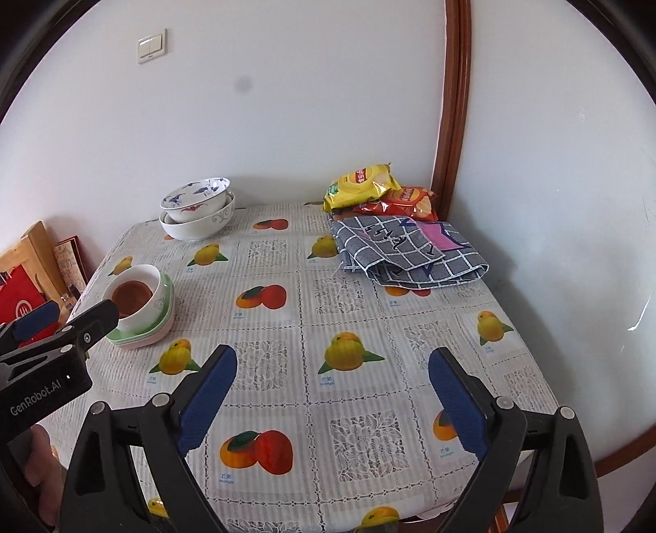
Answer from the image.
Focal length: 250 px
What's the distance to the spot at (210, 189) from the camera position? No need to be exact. That's 58 cm.
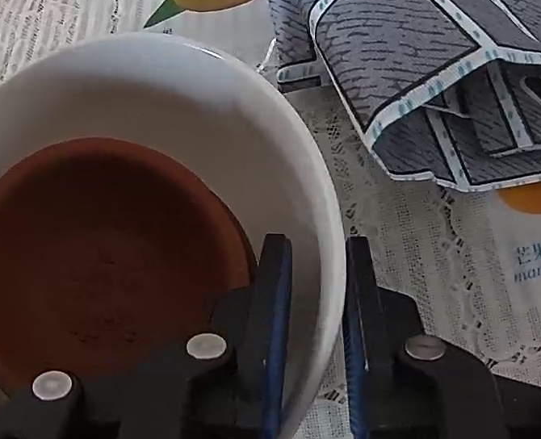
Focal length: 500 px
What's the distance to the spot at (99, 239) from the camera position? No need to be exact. That's 13 cm.
